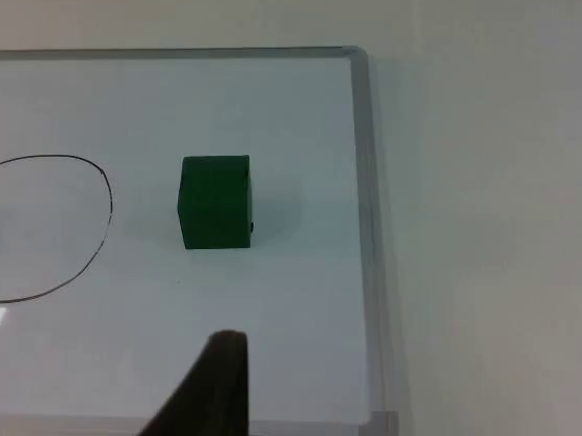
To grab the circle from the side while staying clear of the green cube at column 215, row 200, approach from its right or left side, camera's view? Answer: Left
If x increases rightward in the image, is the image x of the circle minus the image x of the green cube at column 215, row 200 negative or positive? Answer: Negative
